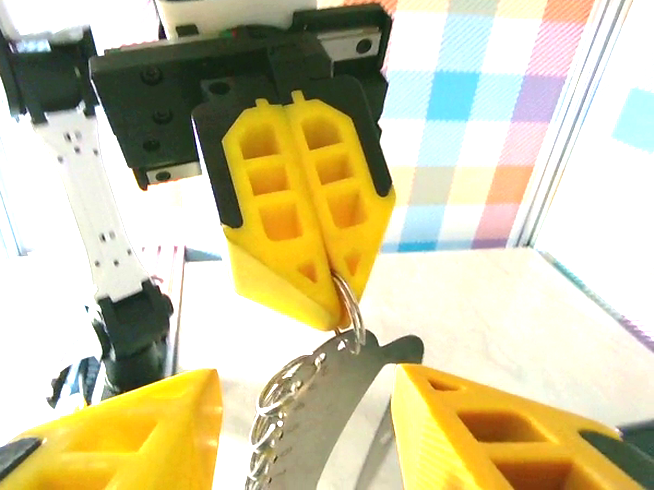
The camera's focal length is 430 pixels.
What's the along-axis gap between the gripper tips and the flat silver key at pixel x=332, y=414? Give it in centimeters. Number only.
2.2

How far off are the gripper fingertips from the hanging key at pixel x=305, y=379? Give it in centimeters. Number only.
2.6

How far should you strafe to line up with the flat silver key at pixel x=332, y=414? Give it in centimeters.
right: 0.8

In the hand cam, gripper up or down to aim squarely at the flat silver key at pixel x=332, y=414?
down

